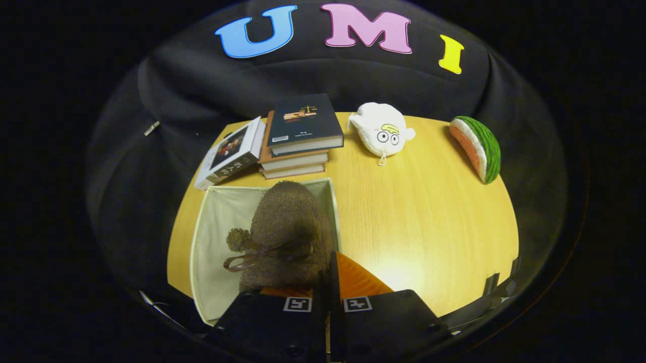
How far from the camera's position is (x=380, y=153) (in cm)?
40.4

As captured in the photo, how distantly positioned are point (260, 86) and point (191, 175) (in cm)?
63.5

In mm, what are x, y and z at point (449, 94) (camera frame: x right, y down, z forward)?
(609, -539, 524)

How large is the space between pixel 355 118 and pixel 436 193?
1.006 ft

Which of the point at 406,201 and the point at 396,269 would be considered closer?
the point at 396,269

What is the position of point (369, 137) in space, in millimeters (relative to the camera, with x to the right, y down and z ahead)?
(104, -146, 395)

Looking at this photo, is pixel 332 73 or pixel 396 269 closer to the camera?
pixel 396 269

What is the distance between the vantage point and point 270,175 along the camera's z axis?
395 mm

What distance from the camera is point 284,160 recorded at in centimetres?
35.4

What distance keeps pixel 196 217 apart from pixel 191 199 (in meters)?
0.088

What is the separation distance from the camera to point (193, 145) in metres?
0.633

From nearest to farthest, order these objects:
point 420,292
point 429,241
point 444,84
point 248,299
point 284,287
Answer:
point 248,299, point 284,287, point 420,292, point 429,241, point 444,84

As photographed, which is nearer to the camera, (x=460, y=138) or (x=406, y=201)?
(x=406, y=201)

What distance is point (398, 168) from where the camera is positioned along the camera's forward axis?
16.46 inches

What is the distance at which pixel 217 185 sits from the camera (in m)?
0.408

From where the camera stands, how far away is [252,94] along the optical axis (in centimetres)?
52.2

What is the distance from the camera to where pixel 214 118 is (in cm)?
58.4

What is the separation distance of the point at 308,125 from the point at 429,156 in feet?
1.224

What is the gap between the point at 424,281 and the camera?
250mm

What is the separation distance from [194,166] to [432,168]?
1.064 metres

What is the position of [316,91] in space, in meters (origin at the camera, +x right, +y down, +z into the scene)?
(-0.048, -0.448, 0.558)

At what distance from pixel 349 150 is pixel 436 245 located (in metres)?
0.365

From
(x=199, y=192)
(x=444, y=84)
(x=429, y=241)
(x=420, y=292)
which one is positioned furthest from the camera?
(x=444, y=84)
